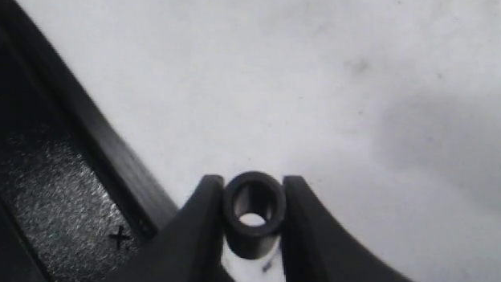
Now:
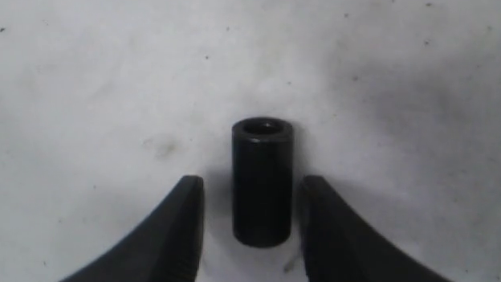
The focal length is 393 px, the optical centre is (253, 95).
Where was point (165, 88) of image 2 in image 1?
[369, 27]
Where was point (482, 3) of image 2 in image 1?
out of view
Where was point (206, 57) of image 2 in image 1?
[401, 6]
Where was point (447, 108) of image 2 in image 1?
out of view
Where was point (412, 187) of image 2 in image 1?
out of view
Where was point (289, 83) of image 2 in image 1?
[460, 22]
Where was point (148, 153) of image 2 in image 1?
[349, 73]
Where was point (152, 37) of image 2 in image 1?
out of view
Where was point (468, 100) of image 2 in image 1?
out of view
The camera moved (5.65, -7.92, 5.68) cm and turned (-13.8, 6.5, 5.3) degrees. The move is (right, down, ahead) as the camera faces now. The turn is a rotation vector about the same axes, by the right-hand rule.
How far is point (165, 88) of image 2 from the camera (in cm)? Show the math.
Match in image 1: (369, 27)
Lens distortion: small
With the camera's turn undone = (369, 27) rotated by (13.8, -6.5, -5.3) degrees = (317, -83)
Shift in y = -83 - 88 = -171 px
Pixels from centre = -83 - 95 = -178 px
Depth = (focal length × move down - pixels from centre × move ahead) / shift = (393 × (-7.92) - (-178) × 5.68) / (-171) = (-3112.56 - (-1011.04)) / (-171) = -2101.52 / (-171) = 12.3 cm
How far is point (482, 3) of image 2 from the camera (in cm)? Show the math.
Match in image 1: out of view, so can't triangulate
Estimated depth ≈ 10.2 cm
